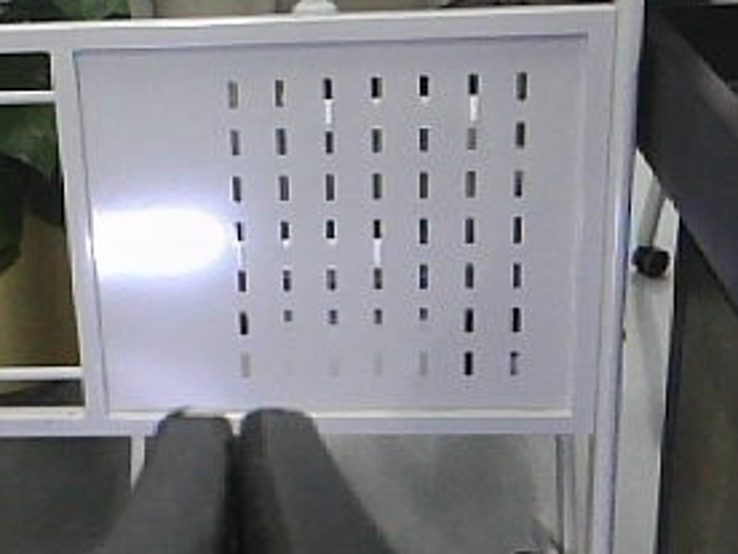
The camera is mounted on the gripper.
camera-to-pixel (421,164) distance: 1104 mm
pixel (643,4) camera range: 1040 mm
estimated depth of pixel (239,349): 1175 mm
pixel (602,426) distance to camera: 1190 mm
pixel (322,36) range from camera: 1046 mm
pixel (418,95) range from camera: 1078 mm
